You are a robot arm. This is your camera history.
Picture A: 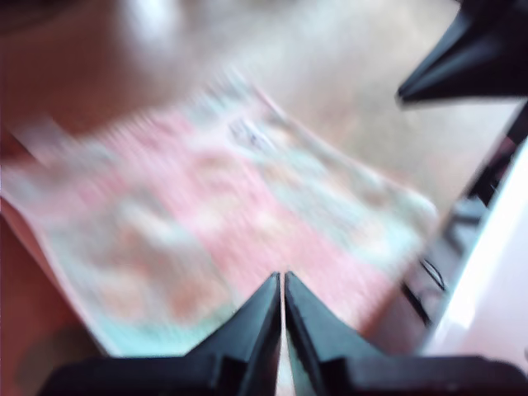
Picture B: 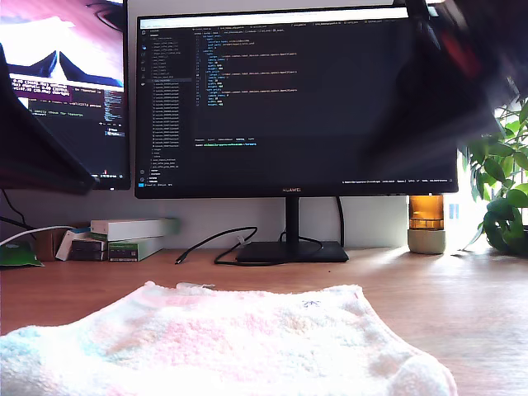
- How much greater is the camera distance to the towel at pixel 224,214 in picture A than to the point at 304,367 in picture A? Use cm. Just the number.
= 18.6
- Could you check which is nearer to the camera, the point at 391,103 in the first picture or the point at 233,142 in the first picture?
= point at 233,142 in the first picture
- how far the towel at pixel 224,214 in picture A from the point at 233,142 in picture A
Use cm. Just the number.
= 7.8
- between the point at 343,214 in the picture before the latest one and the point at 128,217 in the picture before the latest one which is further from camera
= point at 343,214 in the picture before the latest one
